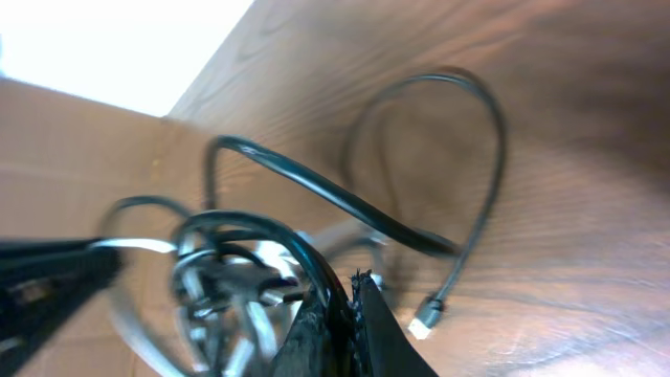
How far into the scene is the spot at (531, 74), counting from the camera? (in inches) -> 8.6 inches
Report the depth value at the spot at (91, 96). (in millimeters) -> 902 millimeters
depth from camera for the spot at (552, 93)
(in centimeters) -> 20.8 centimeters
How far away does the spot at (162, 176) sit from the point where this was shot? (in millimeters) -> 890 millimeters
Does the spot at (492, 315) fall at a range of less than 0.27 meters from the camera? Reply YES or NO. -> YES
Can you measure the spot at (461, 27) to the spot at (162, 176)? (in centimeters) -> 83.5 centimeters
